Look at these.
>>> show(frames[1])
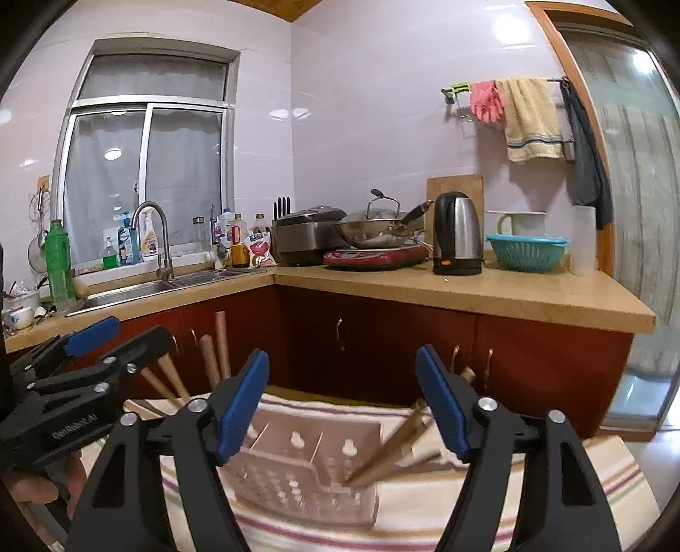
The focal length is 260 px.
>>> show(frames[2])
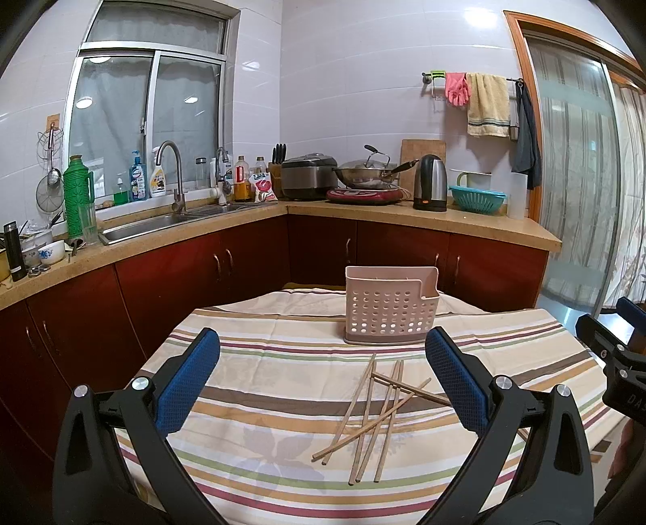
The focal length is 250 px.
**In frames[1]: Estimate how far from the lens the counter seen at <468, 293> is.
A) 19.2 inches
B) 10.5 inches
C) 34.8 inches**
A)

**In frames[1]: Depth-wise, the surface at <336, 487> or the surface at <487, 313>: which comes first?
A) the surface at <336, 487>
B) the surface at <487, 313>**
A)

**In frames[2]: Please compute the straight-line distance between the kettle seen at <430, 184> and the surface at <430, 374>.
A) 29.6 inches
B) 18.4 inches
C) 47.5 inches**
A)

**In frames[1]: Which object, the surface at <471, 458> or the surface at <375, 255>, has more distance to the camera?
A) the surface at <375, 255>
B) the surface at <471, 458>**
A)

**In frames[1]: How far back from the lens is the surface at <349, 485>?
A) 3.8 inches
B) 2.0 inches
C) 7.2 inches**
C)

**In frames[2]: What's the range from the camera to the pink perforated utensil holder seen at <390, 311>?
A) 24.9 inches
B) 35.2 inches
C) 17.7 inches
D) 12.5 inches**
C)

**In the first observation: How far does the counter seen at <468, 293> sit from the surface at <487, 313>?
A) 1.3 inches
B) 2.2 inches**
B)

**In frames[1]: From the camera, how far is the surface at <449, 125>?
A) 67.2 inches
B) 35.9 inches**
B)

